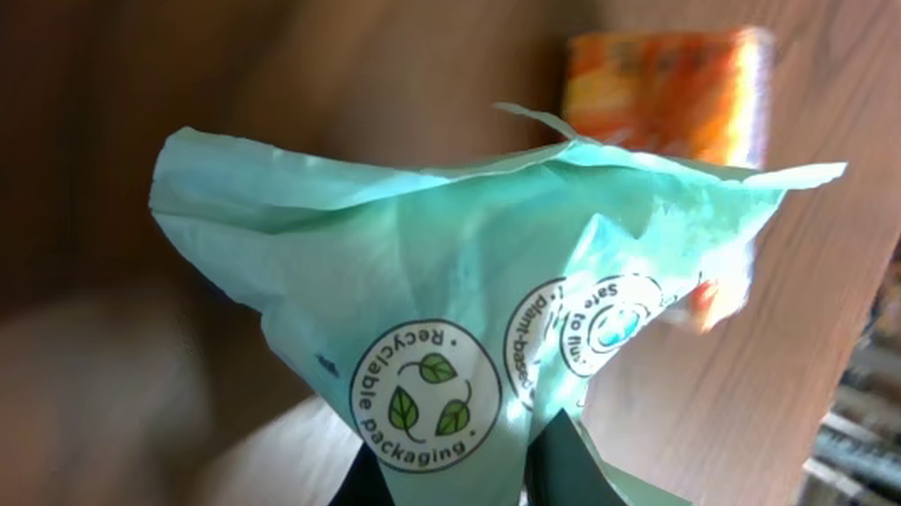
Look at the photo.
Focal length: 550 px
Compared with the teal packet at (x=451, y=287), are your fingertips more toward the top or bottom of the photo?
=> bottom
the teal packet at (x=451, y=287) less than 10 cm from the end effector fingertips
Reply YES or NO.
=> YES
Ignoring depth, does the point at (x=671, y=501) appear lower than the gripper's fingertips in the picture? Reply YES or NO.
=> YES
